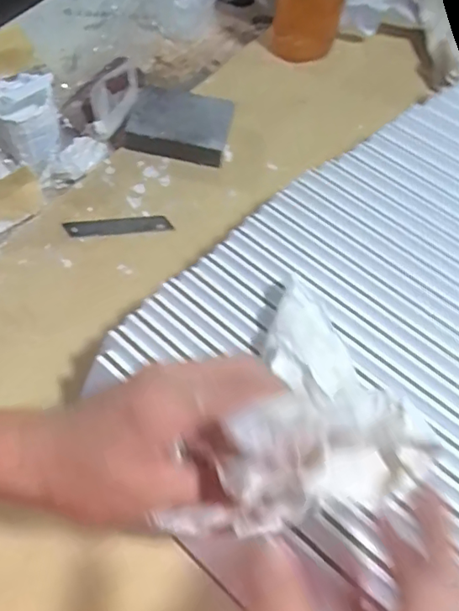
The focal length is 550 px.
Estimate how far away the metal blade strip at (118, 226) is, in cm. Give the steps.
Edge pixels: (65, 231), (170, 222)
True size ~ 9.9 cm
Size in the image = sqrt((170 - 65)**2 + (231 - 222)**2) = 105 px
Depth = focal length * true size / size in the image = 550 * 9.9 / 105 = 51.9 cm
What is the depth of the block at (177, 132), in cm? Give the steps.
Edge pixels: (129, 114), (228, 135)
True size ~ 10.2 cm
Size in the image = sqrt((228 - 129)**2 + (135 - 114)**2) = 101 px
Depth = focal length * true size / size in the image = 550 * 10.2 / 101 = 55.5 cm
